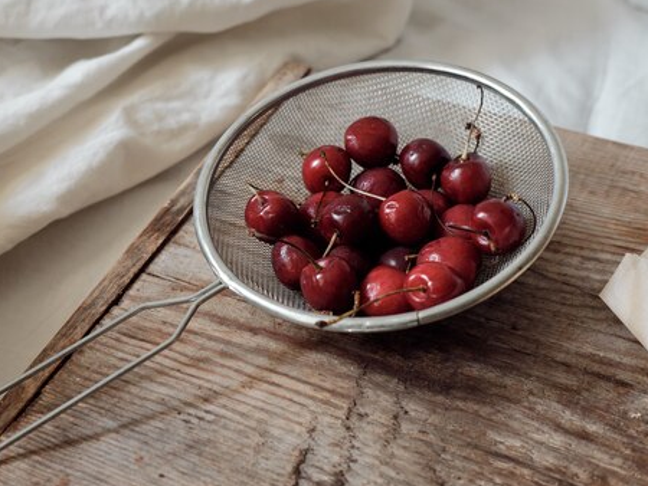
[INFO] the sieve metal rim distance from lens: 0.631 m
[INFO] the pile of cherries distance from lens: 0.673 m
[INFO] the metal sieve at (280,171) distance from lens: 0.756 m
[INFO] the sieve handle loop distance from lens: 0.648 m
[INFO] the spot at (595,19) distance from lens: 0.955 m
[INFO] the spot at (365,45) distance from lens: 0.927 m
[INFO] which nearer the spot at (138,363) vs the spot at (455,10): the spot at (138,363)
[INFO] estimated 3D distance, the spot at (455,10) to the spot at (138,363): 0.420 m
